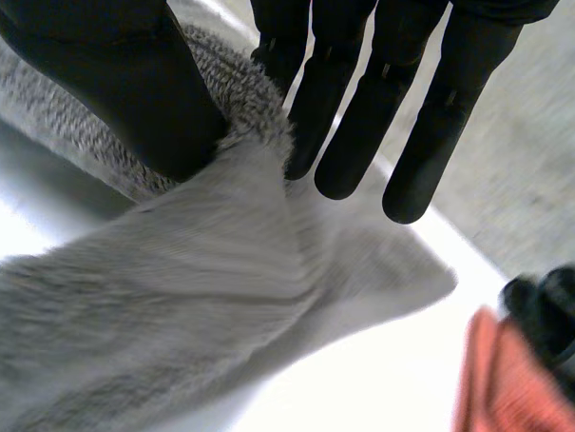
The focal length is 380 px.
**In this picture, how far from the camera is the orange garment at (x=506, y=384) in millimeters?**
202 millimetres

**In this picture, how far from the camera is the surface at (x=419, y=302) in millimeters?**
276 millimetres

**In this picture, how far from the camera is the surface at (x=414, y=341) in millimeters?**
246 millimetres

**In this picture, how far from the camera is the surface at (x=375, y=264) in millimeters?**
271 millimetres

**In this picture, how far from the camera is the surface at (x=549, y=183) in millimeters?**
499 millimetres

